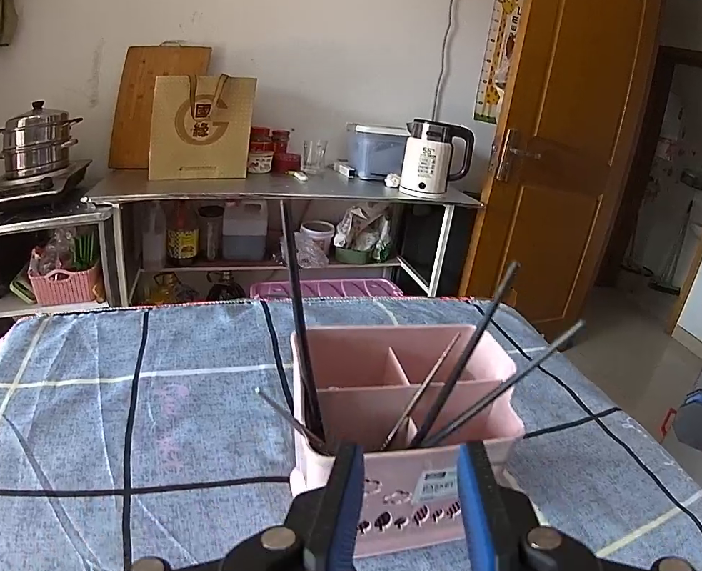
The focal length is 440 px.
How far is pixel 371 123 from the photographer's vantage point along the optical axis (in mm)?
1612

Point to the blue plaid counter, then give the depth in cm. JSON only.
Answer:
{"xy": [58, 457], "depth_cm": 31.0}

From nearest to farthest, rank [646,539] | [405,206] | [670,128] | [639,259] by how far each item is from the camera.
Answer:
[646,539] → [405,206] → [670,128] → [639,259]

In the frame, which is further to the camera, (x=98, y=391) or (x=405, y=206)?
(x=405, y=206)

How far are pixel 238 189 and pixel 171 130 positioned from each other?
0.29 metres

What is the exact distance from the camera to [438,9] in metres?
1.47

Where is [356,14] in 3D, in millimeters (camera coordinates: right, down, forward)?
(-12, -1012, 1416)

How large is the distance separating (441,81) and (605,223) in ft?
3.13

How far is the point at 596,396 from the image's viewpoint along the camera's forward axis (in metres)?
0.48

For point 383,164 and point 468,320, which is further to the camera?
point 383,164

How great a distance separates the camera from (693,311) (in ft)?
7.40

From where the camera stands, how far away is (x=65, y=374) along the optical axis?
415mm

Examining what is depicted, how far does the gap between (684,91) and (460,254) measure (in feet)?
9.32

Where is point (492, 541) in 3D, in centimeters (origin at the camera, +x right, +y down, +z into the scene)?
(2.6, 4.9, 7.1)

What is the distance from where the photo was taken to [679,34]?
2.09 m

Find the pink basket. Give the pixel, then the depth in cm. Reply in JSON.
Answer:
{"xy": [406, 421], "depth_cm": 28.0}

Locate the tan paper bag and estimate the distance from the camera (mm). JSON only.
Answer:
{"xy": [203, 128], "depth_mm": 1210}

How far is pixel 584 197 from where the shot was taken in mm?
1587

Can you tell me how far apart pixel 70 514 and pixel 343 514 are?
314 mm

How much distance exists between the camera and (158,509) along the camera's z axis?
28.7cm
